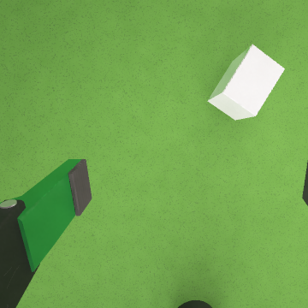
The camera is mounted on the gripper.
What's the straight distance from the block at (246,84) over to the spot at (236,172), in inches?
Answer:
approximately 4 in
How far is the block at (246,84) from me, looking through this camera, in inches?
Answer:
approximately 9 in
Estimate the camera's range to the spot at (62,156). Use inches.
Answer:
approximately 10 in
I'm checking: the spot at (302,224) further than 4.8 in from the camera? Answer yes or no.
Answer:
yes
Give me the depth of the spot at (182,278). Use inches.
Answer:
approximately 11 in
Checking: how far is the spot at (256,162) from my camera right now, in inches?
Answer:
approximately 11 in
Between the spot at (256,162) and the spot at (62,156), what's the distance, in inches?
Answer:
approximately 7 in
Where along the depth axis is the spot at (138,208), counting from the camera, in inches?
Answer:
approximately 11 in
